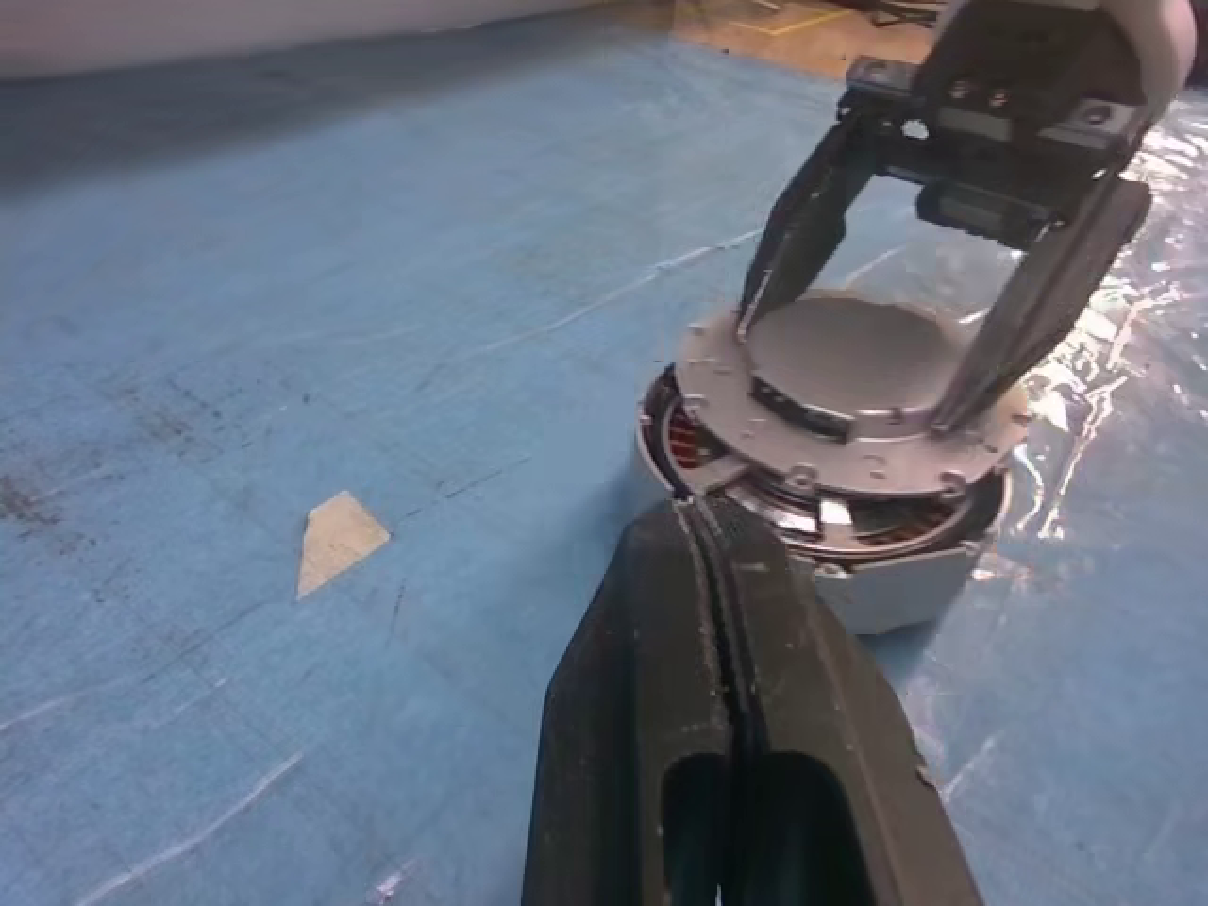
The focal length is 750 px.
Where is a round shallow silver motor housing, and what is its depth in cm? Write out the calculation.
Location: (799, 419)
Endpoints: (695, 325), (990, 540)
Apparent size = √((990 − 695)² + (540 − 325)²) = 365 px
Physical size ≈ 9.5 cm
Depth = focal length × physical size ÷ apparent size = 750 × 9.5 ÷ 365 = 19.5 cm
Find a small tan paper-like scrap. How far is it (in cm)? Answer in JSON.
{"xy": [342, 536], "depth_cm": 19.8}
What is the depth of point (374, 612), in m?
0.18
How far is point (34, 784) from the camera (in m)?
0.14
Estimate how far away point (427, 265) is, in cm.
31.7
